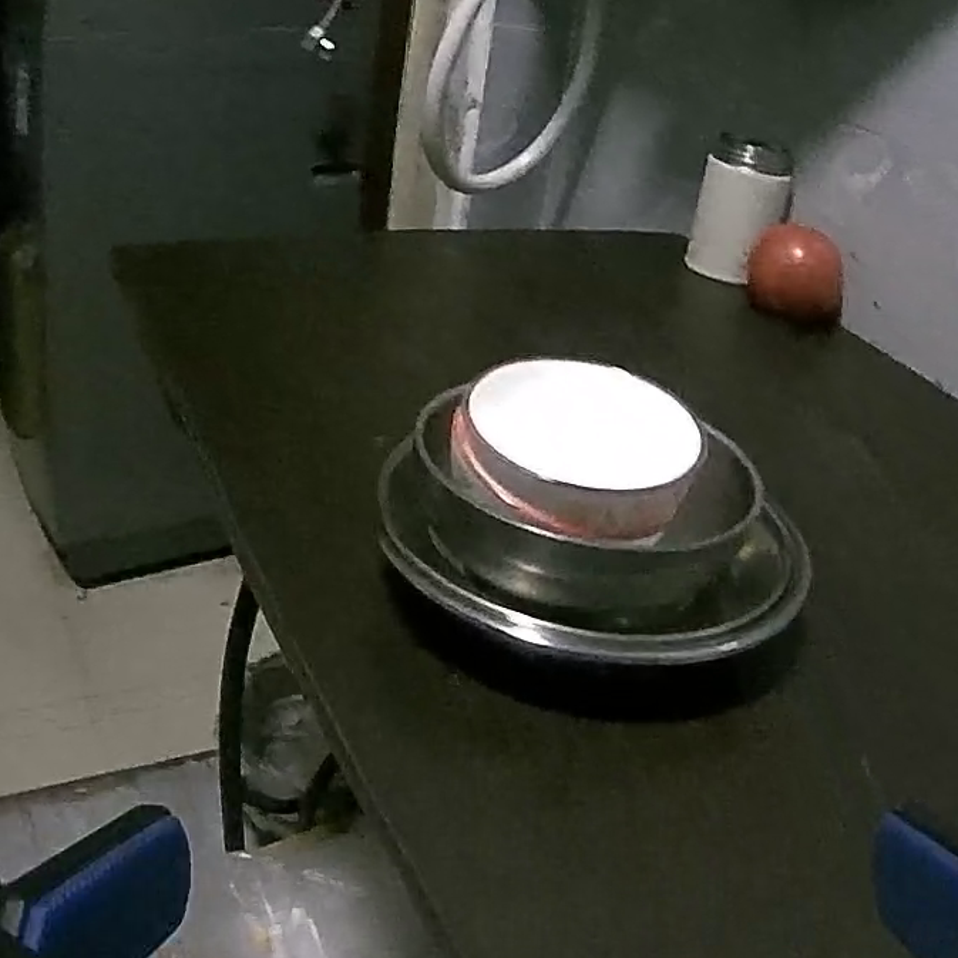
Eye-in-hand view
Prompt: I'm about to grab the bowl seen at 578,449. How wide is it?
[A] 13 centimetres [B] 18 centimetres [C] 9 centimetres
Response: [C]

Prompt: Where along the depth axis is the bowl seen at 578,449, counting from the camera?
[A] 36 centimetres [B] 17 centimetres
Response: [A]

